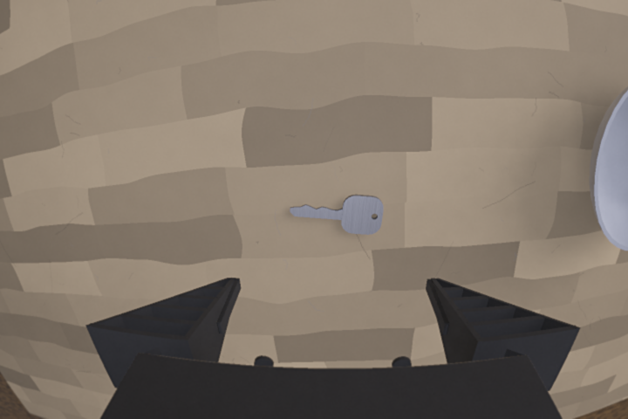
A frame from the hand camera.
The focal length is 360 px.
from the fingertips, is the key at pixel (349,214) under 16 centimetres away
Yes.
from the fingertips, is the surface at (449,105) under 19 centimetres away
Yes.
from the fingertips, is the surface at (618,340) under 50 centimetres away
Yes.
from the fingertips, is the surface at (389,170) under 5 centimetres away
No.
